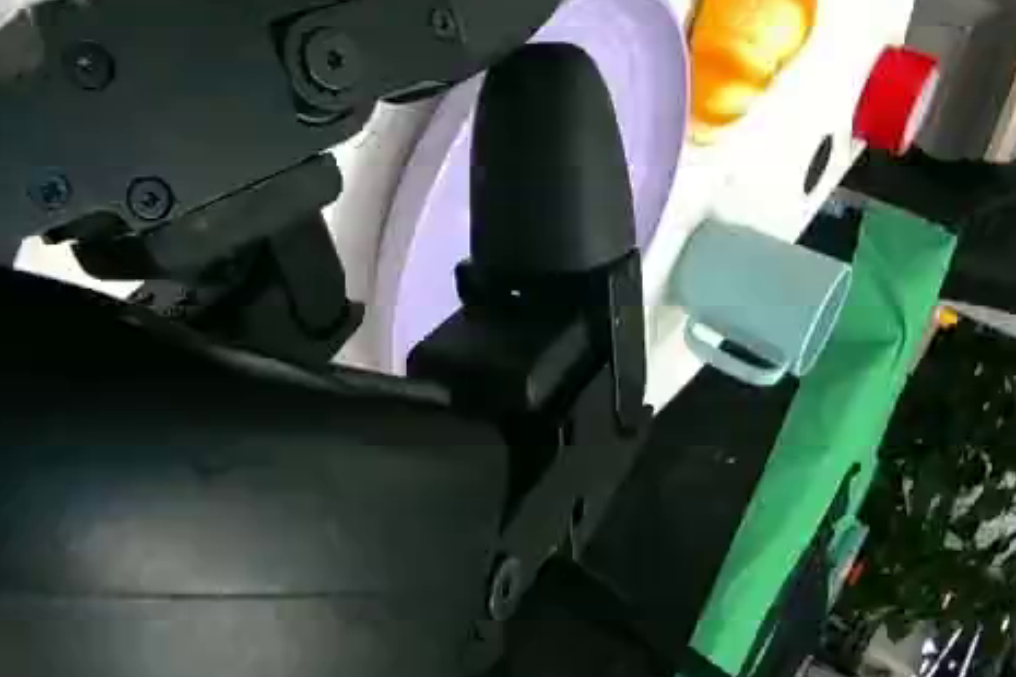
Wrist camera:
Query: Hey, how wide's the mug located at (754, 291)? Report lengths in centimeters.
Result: About 11.4 cm
